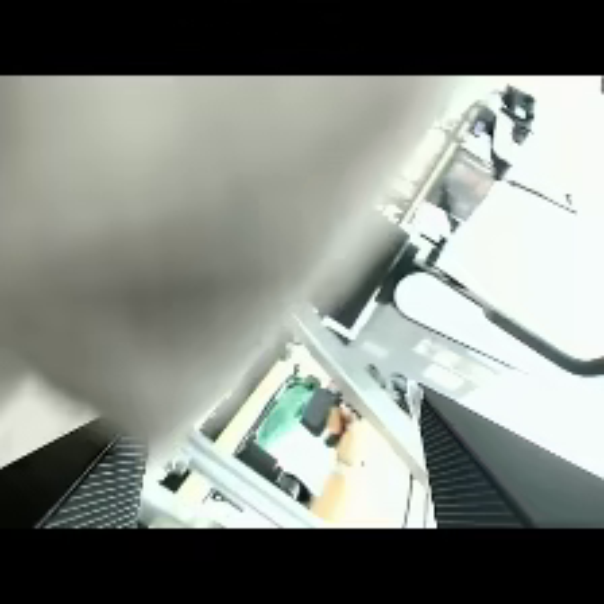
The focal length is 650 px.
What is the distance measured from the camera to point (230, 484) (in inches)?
18.31

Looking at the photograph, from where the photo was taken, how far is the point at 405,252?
2.341 feet

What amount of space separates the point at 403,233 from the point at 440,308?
96mm

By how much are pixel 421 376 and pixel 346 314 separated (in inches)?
43.70

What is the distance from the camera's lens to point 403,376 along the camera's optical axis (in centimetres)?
182.8

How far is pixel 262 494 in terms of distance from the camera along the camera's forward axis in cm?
46.6

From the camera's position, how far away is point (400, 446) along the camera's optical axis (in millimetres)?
544

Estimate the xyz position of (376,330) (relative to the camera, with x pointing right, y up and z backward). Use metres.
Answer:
(0.256, -0.048, -1.753)

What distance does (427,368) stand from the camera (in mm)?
1783

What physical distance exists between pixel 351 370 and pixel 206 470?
0.167m

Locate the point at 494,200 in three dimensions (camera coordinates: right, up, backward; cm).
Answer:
(98.2, 51.5, -298.2)

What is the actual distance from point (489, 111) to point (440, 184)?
1.520 feet

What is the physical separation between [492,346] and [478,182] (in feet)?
7.914

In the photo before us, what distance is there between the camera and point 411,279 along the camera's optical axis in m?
0.700

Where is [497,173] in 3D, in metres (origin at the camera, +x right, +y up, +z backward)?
(0.946, 0.608, -2.836)

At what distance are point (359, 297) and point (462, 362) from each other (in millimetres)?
1079

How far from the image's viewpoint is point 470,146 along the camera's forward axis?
111.30 inches

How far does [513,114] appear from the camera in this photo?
2.583 m
